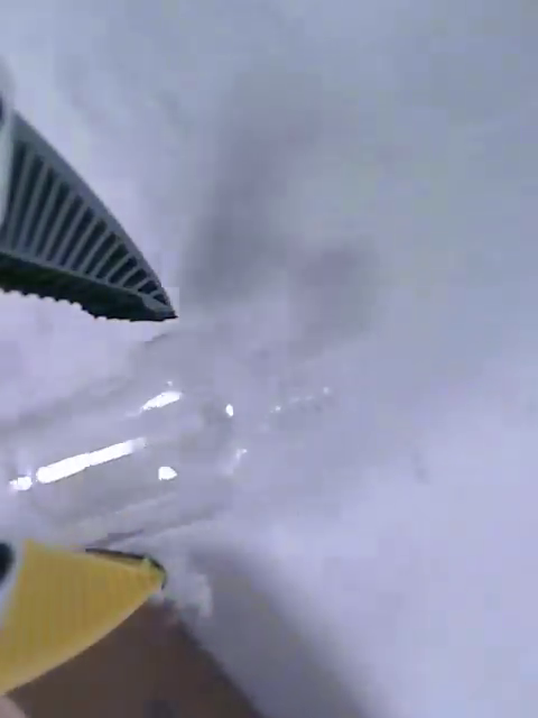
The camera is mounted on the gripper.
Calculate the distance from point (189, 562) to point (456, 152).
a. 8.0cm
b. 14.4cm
b
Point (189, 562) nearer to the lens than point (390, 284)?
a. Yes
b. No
b
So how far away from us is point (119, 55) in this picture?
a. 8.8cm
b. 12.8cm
b
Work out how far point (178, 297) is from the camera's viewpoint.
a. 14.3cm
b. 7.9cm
a
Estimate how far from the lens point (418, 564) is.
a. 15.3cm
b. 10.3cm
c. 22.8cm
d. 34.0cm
a
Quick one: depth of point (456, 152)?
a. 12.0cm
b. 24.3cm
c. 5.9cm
a
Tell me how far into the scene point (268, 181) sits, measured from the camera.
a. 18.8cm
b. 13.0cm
b
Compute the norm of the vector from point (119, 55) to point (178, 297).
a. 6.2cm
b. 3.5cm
a
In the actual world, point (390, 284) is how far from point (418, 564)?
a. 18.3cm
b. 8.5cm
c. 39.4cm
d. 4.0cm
b
